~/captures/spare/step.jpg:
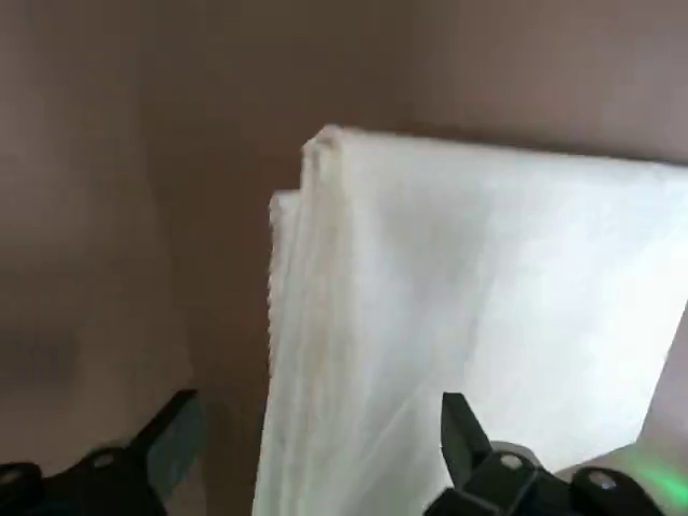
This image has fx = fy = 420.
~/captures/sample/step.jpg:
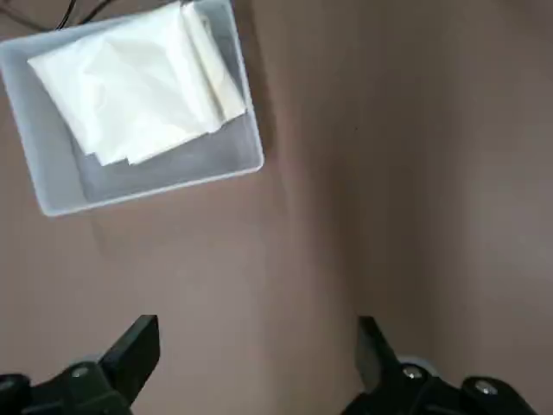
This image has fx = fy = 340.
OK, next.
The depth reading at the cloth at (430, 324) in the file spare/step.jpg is twenty-one centimetres.
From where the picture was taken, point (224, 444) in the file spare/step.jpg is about nineteen centimetres away.
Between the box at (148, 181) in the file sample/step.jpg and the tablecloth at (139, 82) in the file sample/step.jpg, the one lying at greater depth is the box.
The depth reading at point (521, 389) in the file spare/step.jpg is twenty-seven centimetres.
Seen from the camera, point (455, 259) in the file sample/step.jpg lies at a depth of fifty-nine centimetres.
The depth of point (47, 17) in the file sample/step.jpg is fifty-four centimetres.
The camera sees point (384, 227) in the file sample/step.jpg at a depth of fifty-eight centimetres.
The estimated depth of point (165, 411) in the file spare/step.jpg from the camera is twelve centimetres.
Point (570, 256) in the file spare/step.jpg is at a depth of twenty-five centimetres.
